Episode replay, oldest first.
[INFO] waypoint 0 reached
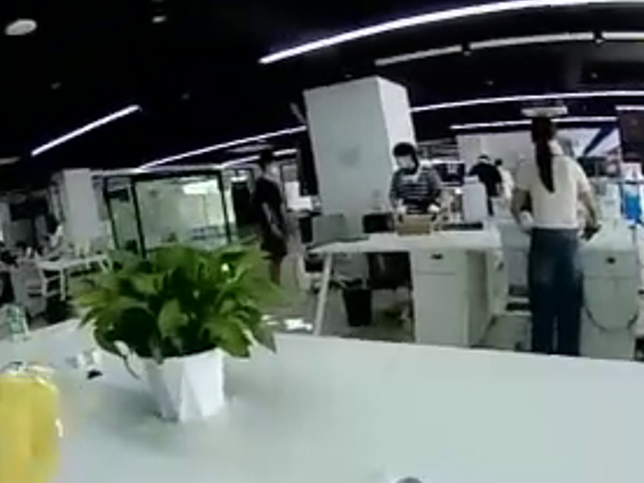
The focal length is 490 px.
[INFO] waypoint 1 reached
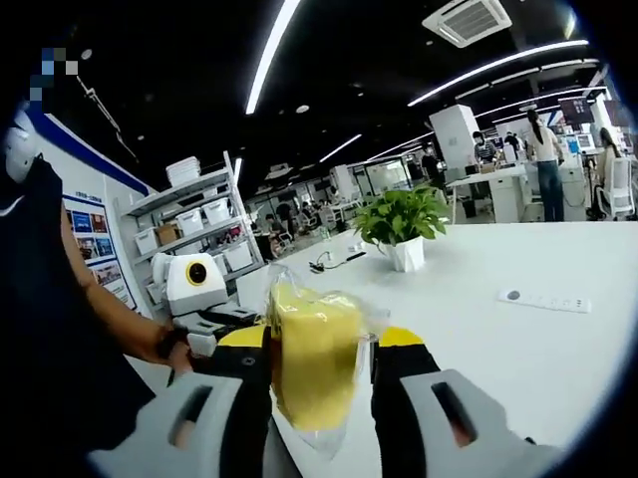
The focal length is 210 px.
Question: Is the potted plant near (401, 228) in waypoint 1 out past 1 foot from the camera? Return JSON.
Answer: {"value": true}

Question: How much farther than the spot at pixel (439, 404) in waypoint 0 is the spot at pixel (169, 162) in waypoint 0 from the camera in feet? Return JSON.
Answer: {"value_ft": 16.3}

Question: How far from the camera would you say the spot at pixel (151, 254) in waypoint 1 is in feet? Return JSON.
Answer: {"value_ft": 5.8}

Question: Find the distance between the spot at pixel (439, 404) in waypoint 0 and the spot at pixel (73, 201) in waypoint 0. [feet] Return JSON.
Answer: {"value_ft": 17.9}

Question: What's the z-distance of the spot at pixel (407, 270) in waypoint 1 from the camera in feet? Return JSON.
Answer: {"value_ft": 2.5}

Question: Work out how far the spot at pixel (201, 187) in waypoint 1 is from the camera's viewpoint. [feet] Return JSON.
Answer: {"value_ft": 7.4}

